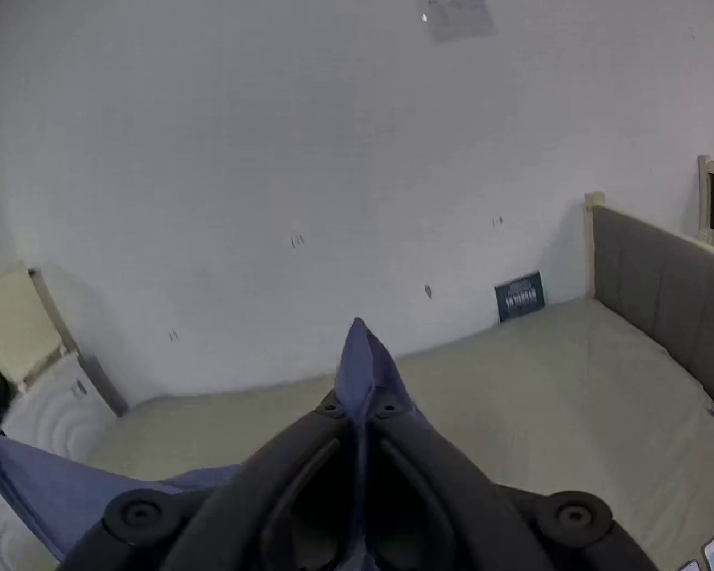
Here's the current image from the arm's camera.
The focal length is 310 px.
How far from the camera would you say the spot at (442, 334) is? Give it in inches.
Roughly 41.0 in

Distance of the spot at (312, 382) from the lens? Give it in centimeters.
Roughly 105.8 cm

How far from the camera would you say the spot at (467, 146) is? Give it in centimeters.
Roughly 80.8 cm

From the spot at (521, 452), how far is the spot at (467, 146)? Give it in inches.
Roughly 32.2 in

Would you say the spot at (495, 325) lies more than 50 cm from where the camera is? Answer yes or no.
Yes

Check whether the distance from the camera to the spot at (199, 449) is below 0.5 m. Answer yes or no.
No

